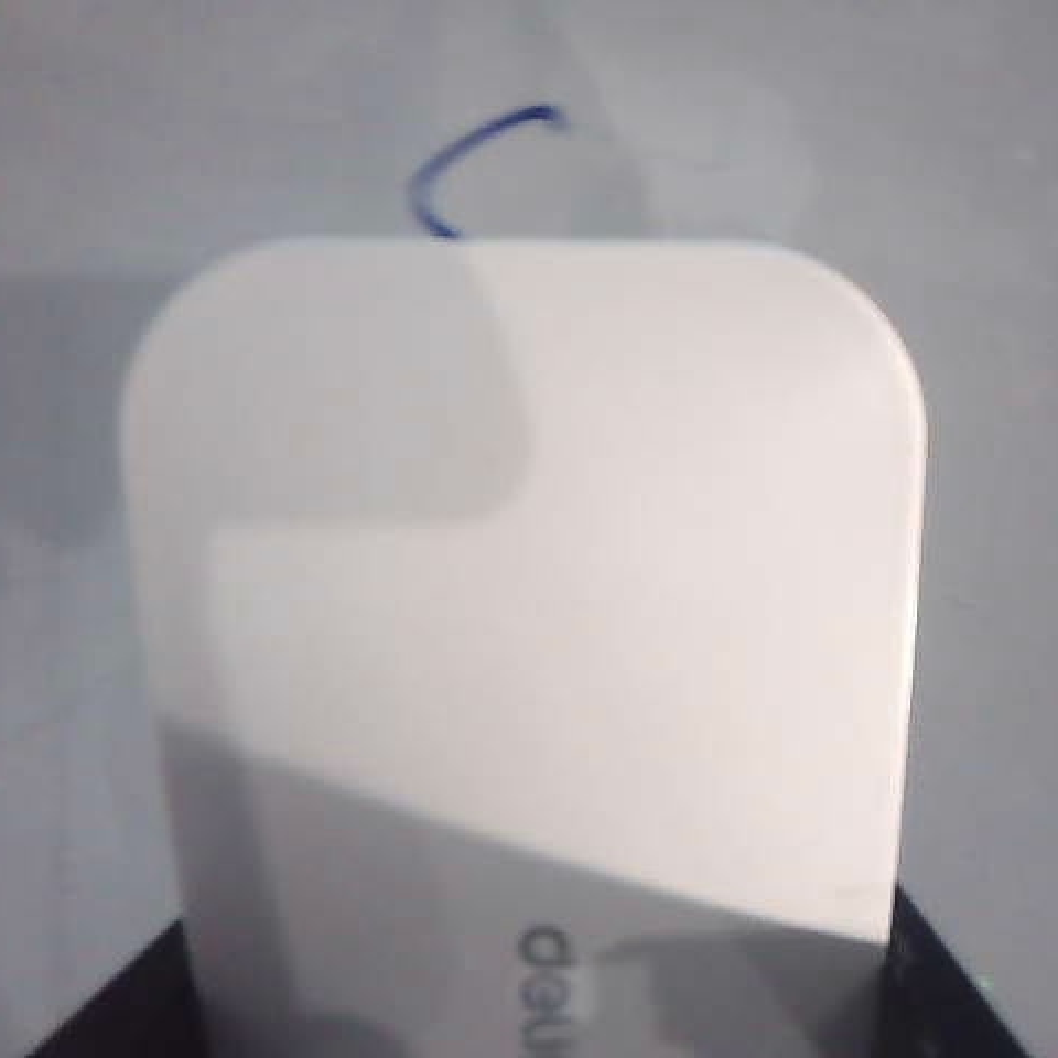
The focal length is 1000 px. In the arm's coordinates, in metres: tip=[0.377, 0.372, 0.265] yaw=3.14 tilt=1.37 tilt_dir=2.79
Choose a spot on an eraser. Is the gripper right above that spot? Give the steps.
Eraser: at (534, 620)
Going straight down, the gripper lands at: (560, 915)
Error right in the picture ≈ 0.016 m (measured parallel to the ground, though from here the point appears left of the landing spot)
Error up in the picture ≈ 0.025 m
Picture right, in the arm's axes = (cos(yaw), sin(yaw)) = (cos(3.14), sin(3.14)) = (-1.000, 0.002)
Picture up, in the arm's axes = (-sin(yaw), cos(yaw)) = (-0.002, -1.000)
Move = error right × picture right + error up × picture up = 0.016 × (-1.000, 0.002) + 0.025 × (-0.002, -1.000) = (-0.016, -0.025) m
Goal = tip + move = (0.377, 0.372) + (-0.016, -0.025) = (0.361, 0.347) m
Length of the move = √((-0.016)² + (-0.025)²) = 0.030 m
Lined up (within 0.02 m)? 0.030 ≥ 0.02, so no
